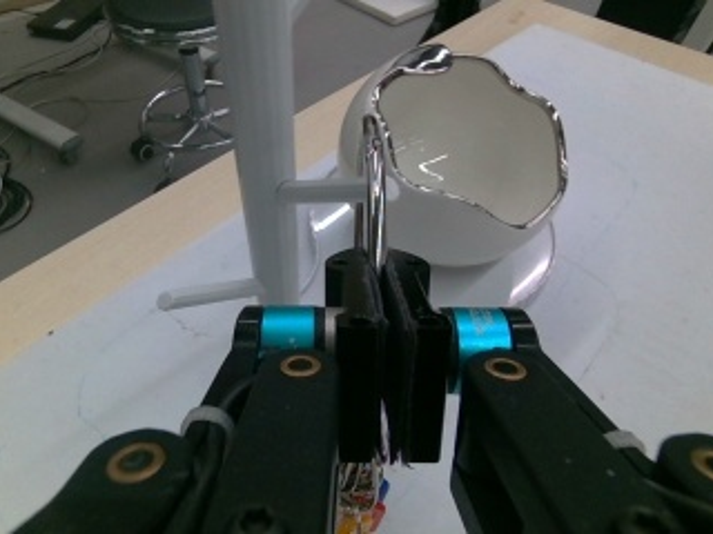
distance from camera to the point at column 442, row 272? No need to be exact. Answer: 31 cm.
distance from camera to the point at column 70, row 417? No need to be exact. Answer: 25 cm.
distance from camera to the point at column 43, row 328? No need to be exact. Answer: 29 cm.
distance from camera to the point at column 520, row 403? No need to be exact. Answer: 7 cm.
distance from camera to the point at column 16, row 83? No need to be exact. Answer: 156 cm.
